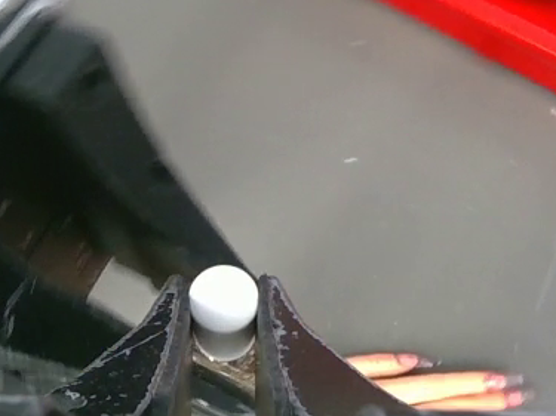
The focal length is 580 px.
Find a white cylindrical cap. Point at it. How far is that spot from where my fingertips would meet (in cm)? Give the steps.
Where the fingertips would meet: pixel (228, 288), depth: about 14.9 cm
White cylindrical cap: pixel (224, 296), depth: about 12.6 cm
Ahead = object depth - fingertip depth = 12.6 - 14.9 = -2.3 cm
Right of the fingertips: about 0.0 cm
Down from the fingertips: about -0.1 cm
Total distance = sqrt(ahead^2 + right^2 + down^2) = sqrt((-2.3)^2 + 0.0^2 + (-0.1)^2) = 2.3 cm
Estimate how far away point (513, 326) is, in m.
0.41
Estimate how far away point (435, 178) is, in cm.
45.2
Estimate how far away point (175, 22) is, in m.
0.55
